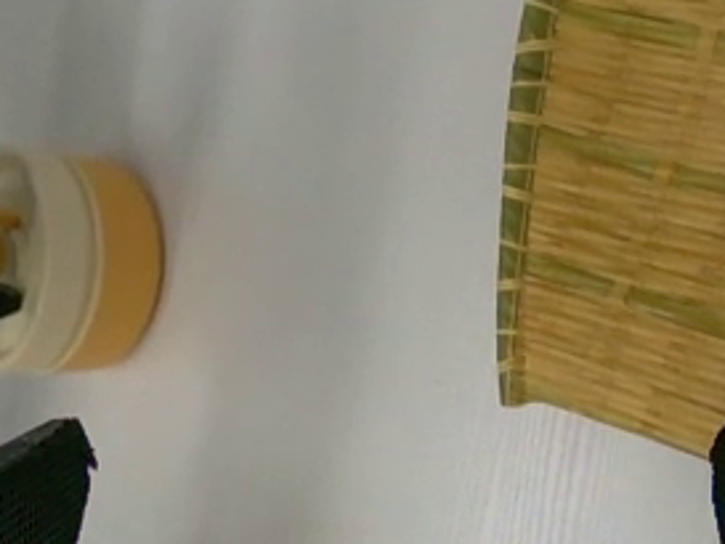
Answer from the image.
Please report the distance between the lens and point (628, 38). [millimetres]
The depth is 353 millimetres.
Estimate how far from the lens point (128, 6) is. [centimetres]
57.6 centimetres from the camera.
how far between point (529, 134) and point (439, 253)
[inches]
Straight line: 3.1 inches.
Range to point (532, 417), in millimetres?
The depth is 389 millimetres.
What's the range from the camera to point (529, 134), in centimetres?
I'd estimate 36.0 centimetres.
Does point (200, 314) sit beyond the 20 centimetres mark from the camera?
yes
